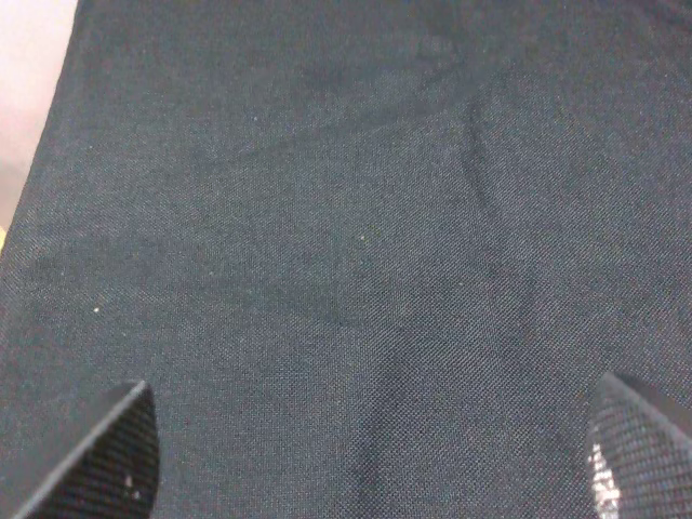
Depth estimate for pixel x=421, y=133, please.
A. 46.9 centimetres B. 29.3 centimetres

A.

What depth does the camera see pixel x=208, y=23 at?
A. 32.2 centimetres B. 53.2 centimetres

B.

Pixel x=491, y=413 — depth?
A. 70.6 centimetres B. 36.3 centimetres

B.

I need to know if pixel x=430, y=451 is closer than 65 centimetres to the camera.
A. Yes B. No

A.

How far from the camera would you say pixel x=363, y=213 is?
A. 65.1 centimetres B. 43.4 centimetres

B.

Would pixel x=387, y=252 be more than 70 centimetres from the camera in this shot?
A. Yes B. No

B.

